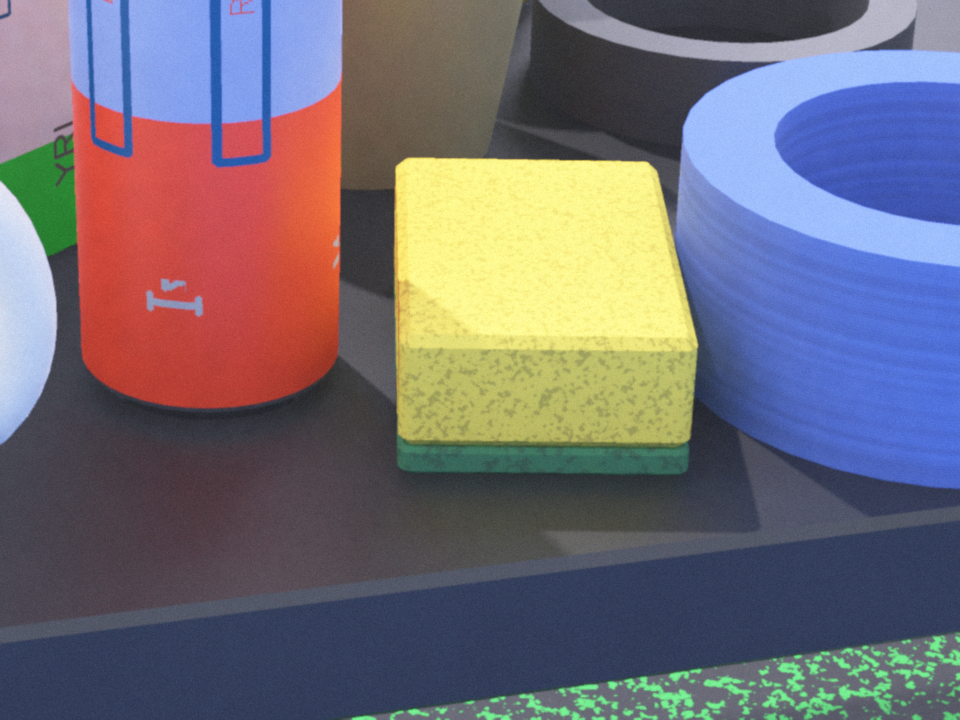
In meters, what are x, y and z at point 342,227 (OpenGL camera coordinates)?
(-0.032, 0.031, -0.630)

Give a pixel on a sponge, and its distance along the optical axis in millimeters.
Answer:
[539,320], 524 millimeters

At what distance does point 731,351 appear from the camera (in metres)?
0.546

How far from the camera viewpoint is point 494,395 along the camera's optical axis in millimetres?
522

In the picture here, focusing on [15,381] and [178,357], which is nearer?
[15,381]

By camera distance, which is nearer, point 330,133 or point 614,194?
point 330,133

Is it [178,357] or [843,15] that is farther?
[843,15]

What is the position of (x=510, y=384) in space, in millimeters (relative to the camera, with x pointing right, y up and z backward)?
(6, -5, -521)

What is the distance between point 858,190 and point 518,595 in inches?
5.90

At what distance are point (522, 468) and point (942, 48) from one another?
0.887 feet

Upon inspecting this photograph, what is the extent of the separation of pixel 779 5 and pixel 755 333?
0.231 meters

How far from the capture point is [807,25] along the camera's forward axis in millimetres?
744

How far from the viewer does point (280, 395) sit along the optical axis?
0.545 m

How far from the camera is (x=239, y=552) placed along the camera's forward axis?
0.502 meters

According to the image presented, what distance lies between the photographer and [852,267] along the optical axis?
51.7cm

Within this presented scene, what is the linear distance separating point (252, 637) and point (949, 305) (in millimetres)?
146

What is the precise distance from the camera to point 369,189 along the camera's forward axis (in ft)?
2.130

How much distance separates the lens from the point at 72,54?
1.722ft
